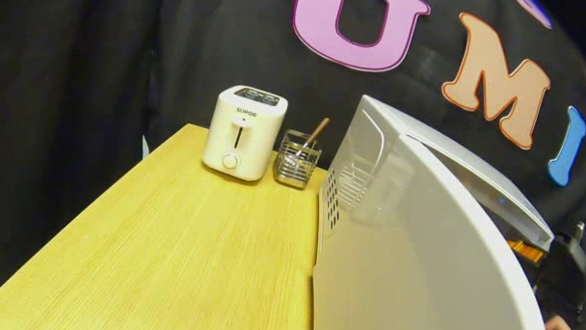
1. Could you estimate how far the spot at <26, 172> is from the camera?
37.8 cm
2. please estimate depth for the spot at <365, 185>
38.8 cm
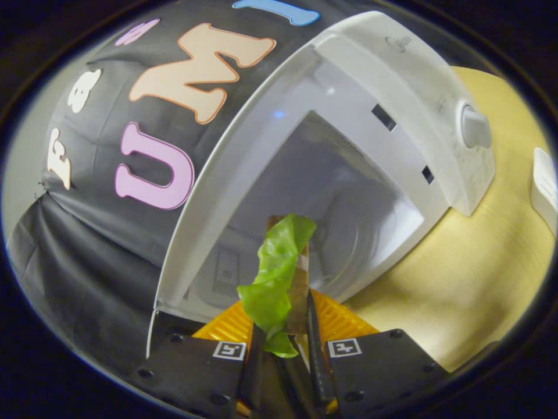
3. Could you estimate how far the spot at <149, 128> is from the camera?
39.3 cm
4. please estimate depth for the spot at <147, 248>
62.6 cm
